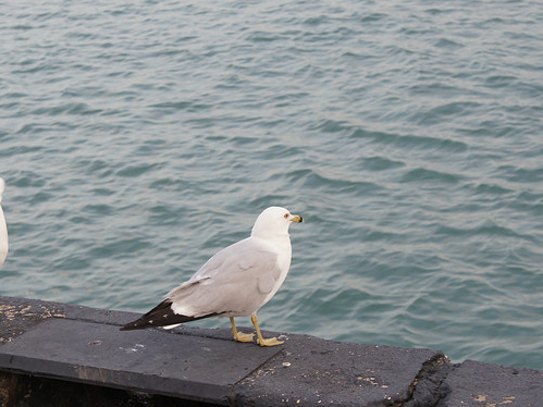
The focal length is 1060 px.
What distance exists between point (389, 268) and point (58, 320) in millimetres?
5875

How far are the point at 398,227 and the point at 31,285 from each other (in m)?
3.39

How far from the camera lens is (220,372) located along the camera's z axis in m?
3.30

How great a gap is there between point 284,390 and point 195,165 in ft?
26.4

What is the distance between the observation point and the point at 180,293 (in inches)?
136

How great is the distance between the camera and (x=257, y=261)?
3.53 metres

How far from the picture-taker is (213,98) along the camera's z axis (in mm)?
12645

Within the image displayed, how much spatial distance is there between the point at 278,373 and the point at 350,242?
646 cm

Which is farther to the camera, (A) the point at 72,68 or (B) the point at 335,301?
(A) the point at 72,68

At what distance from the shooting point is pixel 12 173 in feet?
36.6

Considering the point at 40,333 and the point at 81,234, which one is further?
the point at 81,234

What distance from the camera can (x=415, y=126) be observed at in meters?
11.7

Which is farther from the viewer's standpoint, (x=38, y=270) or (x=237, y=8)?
(x=237, y=8)

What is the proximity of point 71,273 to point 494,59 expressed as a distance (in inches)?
245

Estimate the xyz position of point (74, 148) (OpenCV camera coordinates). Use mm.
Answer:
(-2189, -614, 11659)

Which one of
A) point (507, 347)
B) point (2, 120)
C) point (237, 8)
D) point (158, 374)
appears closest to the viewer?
point (158, 374)

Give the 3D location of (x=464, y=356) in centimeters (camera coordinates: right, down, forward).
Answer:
(144, 115, 813)

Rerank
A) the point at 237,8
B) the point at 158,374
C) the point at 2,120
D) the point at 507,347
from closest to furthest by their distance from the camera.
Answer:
the point at 158,374
the point at 507,347
the point at 2,120
the point at 237,8

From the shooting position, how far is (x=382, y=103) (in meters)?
12.2

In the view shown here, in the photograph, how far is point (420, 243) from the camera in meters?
9.66

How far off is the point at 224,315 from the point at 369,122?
8524mm

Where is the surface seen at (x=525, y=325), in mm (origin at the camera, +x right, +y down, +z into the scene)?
(1953, 951, 8448)

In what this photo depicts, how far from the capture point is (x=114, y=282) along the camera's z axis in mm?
9163
